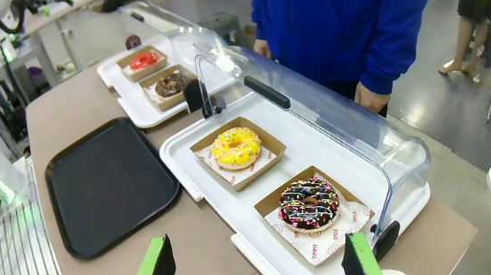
Prompt: How wide is the yellow donut, for grasping purposes? Use mm.
Response: 92

Prompt: Could you tell me how far apart the cardboard tray at (x=269, y=141) and the black tray at (x=110, y=182) really are? Use mm.
Response: 344

Prompt: How far back from the lens is the black tray at (x=110, y=182)? Use mm.
Response: 598

Prompt: If I'm looking through this camera, how far away is the cardboard tray at (x=269, y=141)? Use mm.
Response: 601

